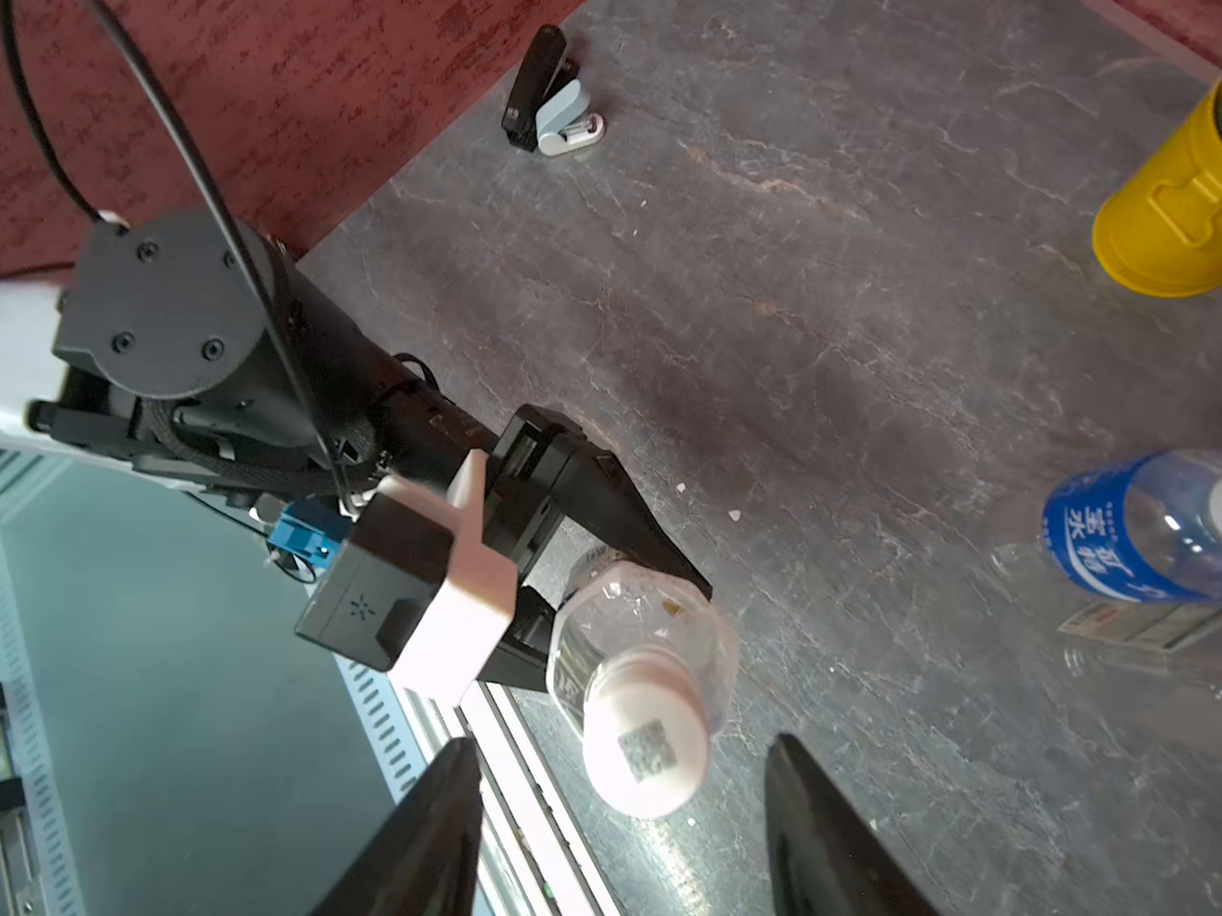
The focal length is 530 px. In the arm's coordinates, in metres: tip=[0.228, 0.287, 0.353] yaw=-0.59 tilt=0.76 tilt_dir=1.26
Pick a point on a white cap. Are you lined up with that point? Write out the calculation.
White cap: at (642, 715)
Where the gripper would land, going straight down: (648, 738)
Offset right in the picture ≈ -0.002 m
Offset up in the picture ≈ 0.005 m
Picture right, in the arm's axes = (cos(yaw), sin(yaw)) = (cos(-0.59), sin(-0.59)) = (0.831, -0.556)
Picture up, in the arm's axes = (-sin(yaw), cos(yaw)) = (0.556, 0.831)
Move = offset right × picture right + offset up × picture up = -0.002 × (0.831, -0.556) + 0.005 × (0.556, 0.831) = (0.001, 0.005) m
New position = tip + move = (0.228, 0.287) + (0.001, 0.005) = (0.229, 0.292) m
Distance to move = √(0.001² + 0.005²) = 0.005 m
Lined up (within 0.02 m)? 0.005 < 0.02, so yes
